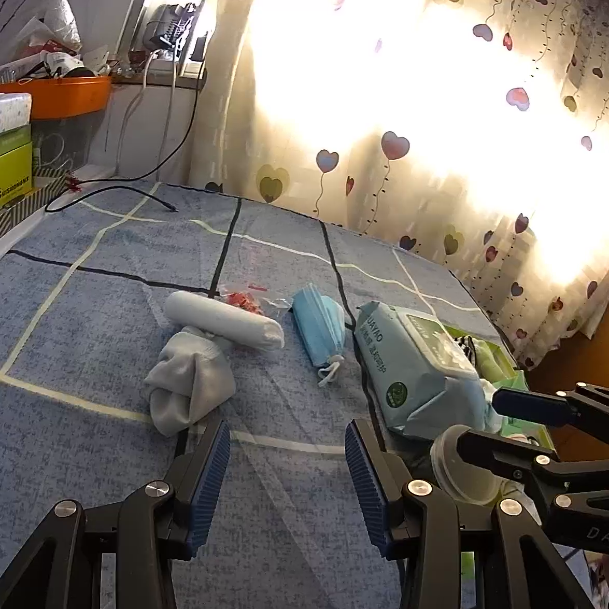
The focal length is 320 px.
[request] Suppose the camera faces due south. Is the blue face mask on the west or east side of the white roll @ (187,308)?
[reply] West
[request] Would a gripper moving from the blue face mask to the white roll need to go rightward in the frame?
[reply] No
